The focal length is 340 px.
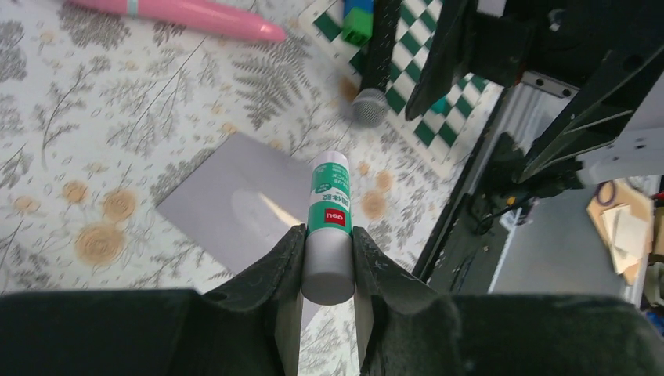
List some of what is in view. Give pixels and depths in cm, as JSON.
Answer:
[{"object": "green-and-white glue stick", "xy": [330, 195], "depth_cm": 14.9}]

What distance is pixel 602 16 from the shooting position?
192mm

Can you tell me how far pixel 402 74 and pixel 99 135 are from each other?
429mm

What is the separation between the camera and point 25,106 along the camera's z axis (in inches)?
12.32

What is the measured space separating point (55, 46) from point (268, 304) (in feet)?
1.336

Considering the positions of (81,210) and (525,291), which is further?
(525,291)

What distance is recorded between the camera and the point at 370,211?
1.565 feet

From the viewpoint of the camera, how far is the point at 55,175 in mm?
315

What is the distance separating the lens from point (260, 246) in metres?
0.396

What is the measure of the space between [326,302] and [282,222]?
11.48 inches

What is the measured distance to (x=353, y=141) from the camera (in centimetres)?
48.2

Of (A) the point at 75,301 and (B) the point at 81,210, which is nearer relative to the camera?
(A) the point at 75,301

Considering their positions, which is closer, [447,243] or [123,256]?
[123,256]

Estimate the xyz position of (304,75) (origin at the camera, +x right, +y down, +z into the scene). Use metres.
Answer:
(-0.039, -0.159, 0.461)

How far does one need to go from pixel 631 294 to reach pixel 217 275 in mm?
939

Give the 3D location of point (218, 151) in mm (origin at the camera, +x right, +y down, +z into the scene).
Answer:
(-133, -46, 388)

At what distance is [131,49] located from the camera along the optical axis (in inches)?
14.28

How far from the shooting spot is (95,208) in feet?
1.070
